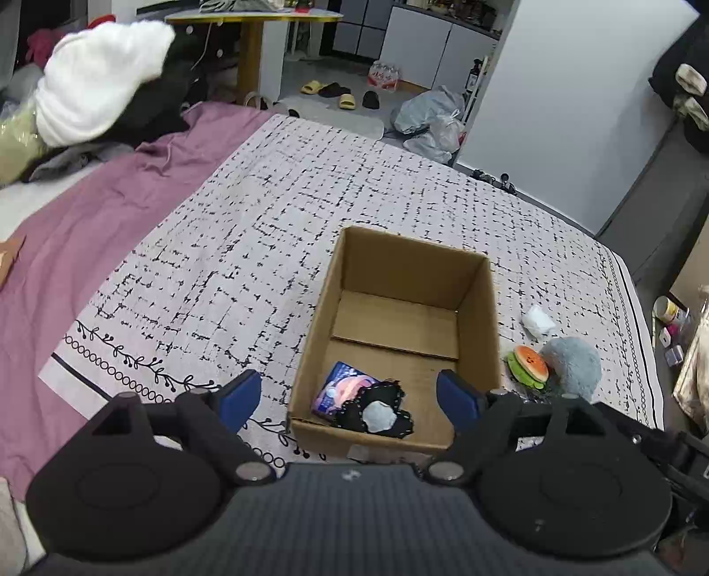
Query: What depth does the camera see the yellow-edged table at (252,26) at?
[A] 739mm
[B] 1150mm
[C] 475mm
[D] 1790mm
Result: [A] 739mm
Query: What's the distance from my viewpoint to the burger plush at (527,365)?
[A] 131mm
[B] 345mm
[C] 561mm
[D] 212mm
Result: [B] 345mm
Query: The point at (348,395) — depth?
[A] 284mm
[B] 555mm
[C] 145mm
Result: [A] 284mm
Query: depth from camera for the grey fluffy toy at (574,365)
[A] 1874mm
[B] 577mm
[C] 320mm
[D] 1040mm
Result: [C] 320mm
